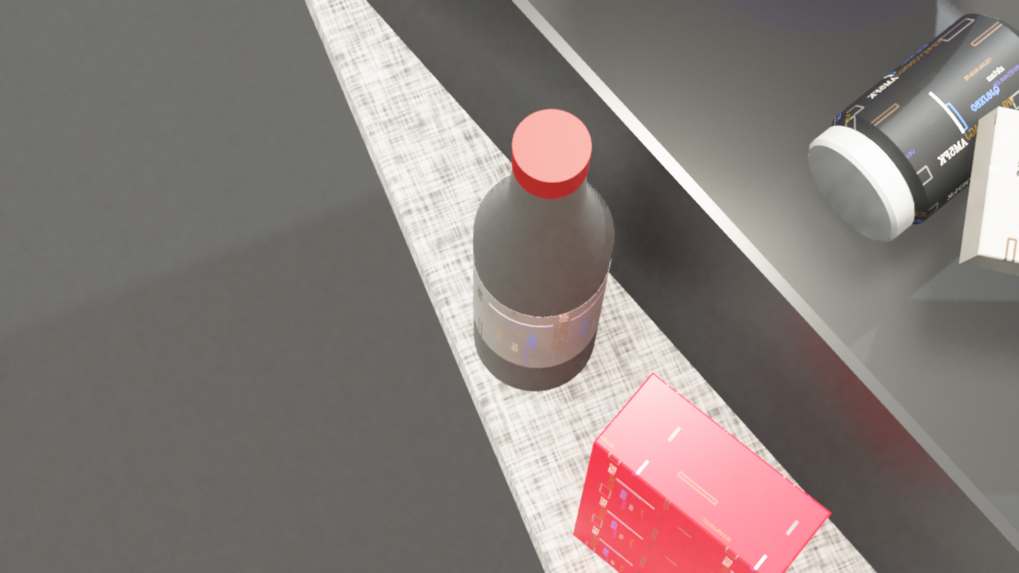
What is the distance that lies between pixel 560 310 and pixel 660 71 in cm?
21.4

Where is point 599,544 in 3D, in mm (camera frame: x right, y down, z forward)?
(42, 119, 898)

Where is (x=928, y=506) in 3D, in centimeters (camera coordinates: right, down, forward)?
(17.2, 9.0, 80.3)

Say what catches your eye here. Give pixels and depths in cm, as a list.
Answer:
- bottle [541,258]: 79.5 cm

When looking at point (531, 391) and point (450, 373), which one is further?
point (450, 373)

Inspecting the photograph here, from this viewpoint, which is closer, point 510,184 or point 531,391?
point 510,184

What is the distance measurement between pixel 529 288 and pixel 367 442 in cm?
90.6

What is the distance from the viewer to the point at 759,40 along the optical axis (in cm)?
100.8

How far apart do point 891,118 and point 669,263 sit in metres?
0.136

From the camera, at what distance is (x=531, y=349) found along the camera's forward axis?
0.883m

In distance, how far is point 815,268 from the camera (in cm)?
96.7

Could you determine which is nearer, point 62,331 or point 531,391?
point 531,391

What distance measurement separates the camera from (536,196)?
749 millimetres

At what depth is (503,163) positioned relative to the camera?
3.235 ft

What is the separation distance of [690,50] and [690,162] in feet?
0.205

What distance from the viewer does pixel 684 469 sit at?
756mm

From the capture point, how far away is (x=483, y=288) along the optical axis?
2.771ft

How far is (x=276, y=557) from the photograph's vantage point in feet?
5.457
